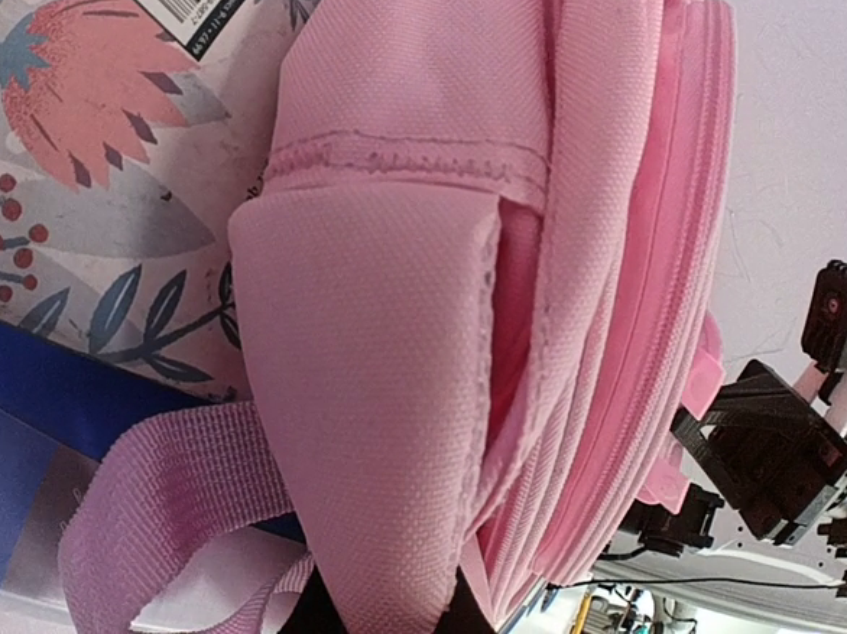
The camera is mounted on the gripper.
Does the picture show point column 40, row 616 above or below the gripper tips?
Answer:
Below.
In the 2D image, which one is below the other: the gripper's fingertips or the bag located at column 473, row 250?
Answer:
The gripper's fingertips.
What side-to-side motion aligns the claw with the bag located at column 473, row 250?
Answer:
Right: 1.0 cm.
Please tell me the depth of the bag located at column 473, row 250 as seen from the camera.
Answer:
6.1 cm.
